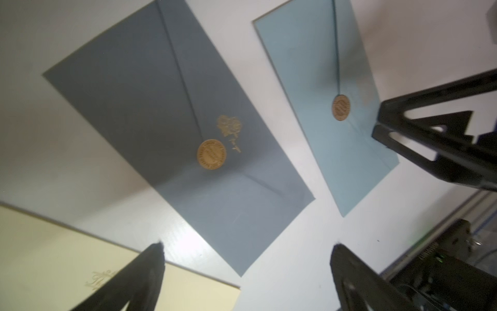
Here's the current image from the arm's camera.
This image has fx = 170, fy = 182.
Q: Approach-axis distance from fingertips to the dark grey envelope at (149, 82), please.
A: approximately 81 mm
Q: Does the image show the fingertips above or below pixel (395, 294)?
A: above
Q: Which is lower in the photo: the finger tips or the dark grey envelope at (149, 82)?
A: the finger tips
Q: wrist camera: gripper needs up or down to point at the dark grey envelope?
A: up
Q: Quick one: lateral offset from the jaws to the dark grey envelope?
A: 77 mm to the left
